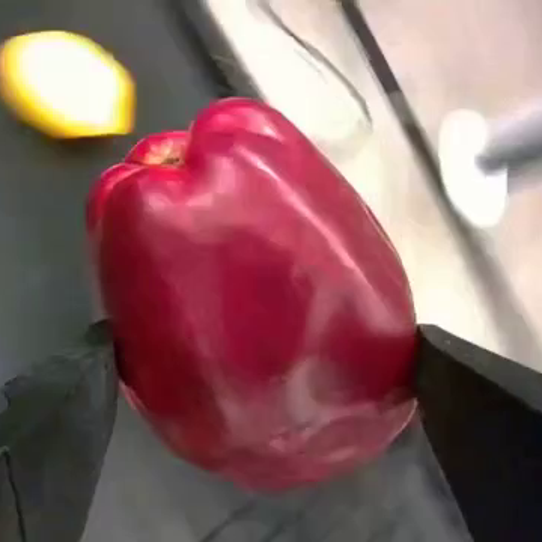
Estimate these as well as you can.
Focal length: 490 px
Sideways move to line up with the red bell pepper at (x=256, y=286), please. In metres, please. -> Left: 0.006 m
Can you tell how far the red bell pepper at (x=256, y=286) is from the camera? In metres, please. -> Around 0.094 m
